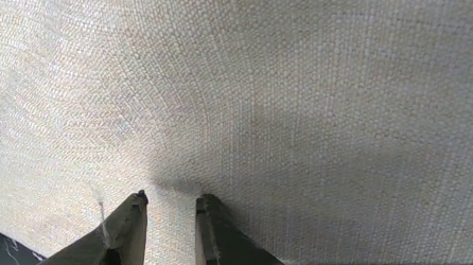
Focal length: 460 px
which way to nudge the arm for the cloth at (294,38), left or right
Right
From where this photo was taken, how far away is the cloth at (294,38)?
0.10 metres
